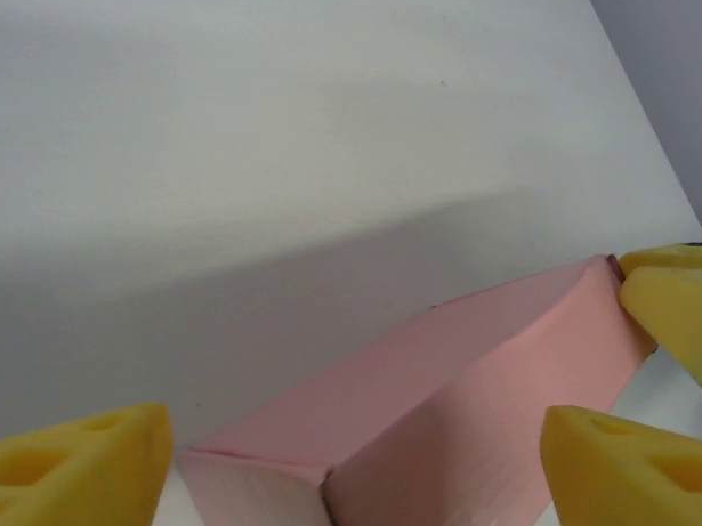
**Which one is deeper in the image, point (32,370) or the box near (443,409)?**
Point (32,370)

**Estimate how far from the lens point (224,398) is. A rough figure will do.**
About 7 in

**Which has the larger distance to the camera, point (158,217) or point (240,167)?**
Point (240,167)

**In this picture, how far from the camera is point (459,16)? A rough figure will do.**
About 15 in

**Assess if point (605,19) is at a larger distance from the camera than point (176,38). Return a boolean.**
True

